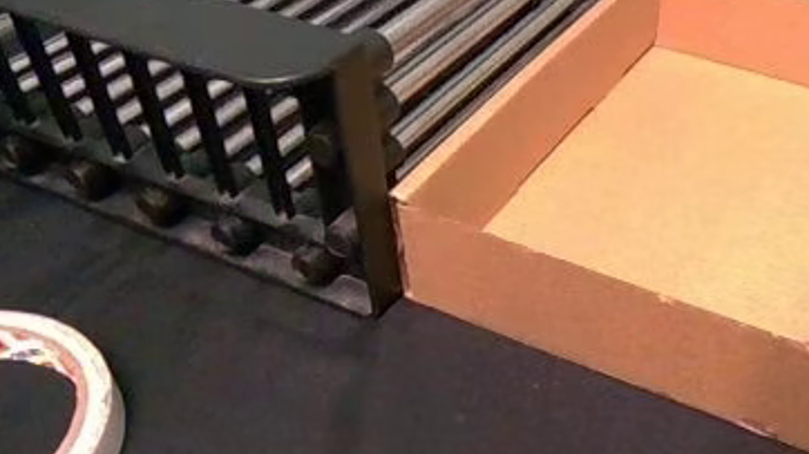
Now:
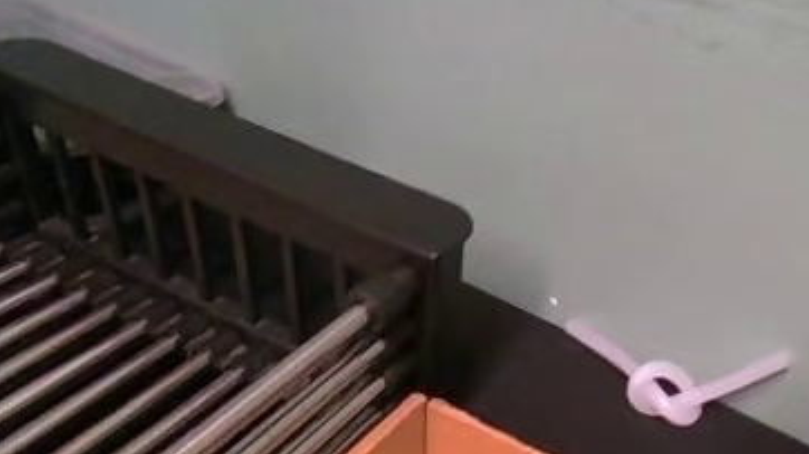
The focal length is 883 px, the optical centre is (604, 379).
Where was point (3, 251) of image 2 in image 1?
out of view
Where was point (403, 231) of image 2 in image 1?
out of view
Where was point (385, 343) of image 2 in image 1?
out of view
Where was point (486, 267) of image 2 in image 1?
out of view
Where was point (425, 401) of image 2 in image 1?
out of view
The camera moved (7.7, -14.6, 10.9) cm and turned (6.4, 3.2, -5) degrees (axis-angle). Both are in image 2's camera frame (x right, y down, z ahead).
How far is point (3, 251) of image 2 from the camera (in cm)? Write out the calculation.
Match in image 1: out of view, so can't triangulate
Depth by eye ~ 36.4 cm
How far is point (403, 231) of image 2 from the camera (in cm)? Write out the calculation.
Match in image 1: out of view, so can't triangulate
Depth by eye ~ 28.3 cm
